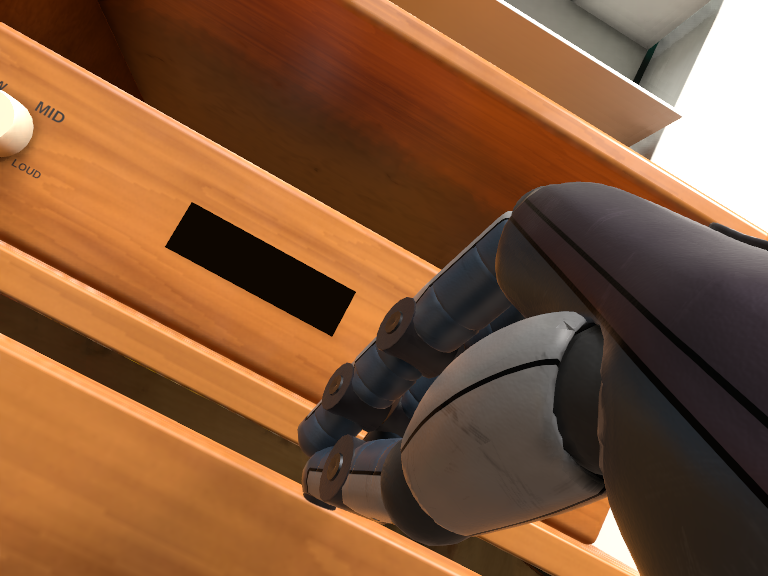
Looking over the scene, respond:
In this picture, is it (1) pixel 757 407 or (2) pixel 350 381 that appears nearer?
(1) pixel 757 407

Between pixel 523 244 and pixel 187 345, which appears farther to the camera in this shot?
pixel 187 345

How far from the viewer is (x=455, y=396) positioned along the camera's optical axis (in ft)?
0.28

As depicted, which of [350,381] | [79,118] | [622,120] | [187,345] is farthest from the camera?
[622,120]

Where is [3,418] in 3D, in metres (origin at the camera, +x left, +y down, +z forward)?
(0.105, 0.036, 0.178)

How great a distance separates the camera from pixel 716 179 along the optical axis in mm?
751

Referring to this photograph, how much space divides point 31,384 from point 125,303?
160 mm

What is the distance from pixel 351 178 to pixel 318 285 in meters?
0.29

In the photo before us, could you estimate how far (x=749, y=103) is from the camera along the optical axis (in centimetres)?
76.9

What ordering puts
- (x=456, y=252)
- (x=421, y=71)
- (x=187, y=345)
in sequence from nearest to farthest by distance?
(x=187, y=345), (x=421, y=71), (x=456, y=252)

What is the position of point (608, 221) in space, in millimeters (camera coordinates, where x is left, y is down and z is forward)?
(-31, -9, 90)

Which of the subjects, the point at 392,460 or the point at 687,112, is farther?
the point at 687,112

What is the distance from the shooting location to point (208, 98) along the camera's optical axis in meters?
0.61

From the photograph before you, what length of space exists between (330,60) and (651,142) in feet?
1.60

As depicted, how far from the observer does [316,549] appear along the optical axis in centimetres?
19.0

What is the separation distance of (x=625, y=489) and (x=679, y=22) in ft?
3.05

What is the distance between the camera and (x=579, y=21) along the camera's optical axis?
898mm

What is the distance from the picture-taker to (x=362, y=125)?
491 millimetres

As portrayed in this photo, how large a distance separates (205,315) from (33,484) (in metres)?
0.17

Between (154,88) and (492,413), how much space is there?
67.1 centimetres

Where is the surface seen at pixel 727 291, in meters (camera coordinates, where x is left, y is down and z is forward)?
(-0.034, 0.000, 0.064)

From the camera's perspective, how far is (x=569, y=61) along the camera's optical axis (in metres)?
0.69

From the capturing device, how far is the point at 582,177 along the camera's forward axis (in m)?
0.40
